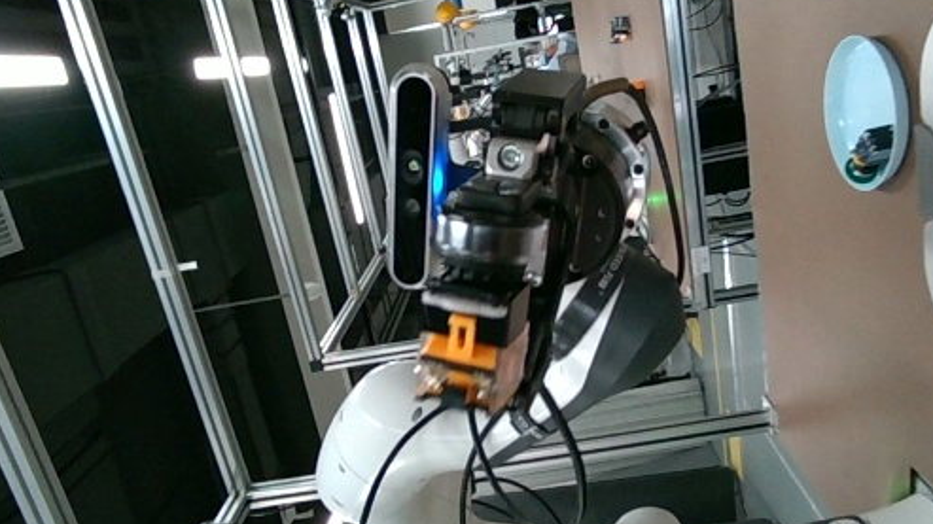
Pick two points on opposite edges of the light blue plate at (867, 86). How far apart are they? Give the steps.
True span ≈ 18.0 cm
Edges: (861, 36), (871, 190)
Span in the image = √((871 − 861)² + (190 − 36)²) = 154 px
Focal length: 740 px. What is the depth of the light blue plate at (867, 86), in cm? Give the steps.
Distance from the camera = focal length × true span / span in the image = 740 × 18.0 / 154 = 86.5 cm
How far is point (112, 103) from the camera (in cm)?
132.7
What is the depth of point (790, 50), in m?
1.109
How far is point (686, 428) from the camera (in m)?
1.590
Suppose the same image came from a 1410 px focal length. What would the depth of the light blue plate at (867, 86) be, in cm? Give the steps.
Distance from the camera = focal length × true span / span in the image = 1410 × 18.0 / 154 = 164.8 cm
